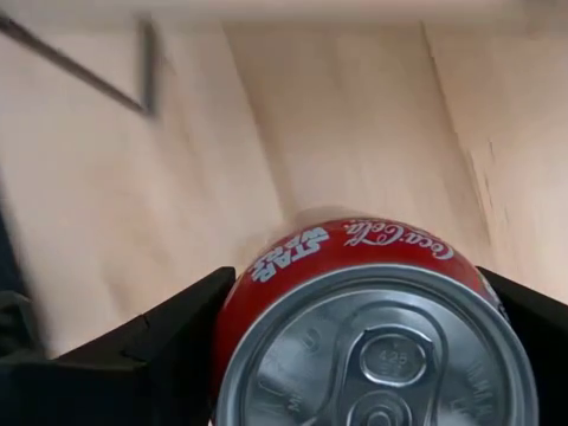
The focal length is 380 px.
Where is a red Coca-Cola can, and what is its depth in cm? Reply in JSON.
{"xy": [365, 337], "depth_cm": 7.2}
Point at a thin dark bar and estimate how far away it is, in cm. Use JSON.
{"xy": [12, 30], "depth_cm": 28.0}
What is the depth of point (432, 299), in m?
0.072
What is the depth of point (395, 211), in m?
0.279
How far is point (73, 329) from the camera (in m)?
0.278
